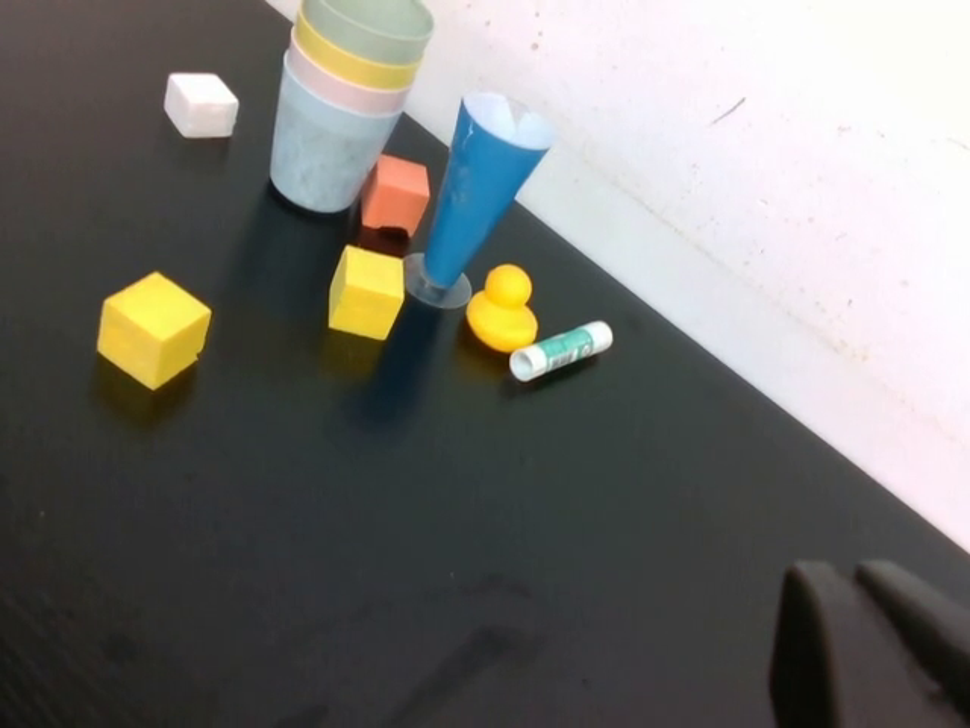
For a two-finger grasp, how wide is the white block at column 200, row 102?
0.048 m
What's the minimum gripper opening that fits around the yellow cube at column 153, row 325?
0.056 m
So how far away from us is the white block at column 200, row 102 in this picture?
0.606 m
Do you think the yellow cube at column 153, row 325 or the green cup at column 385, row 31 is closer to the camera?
the yellow cube
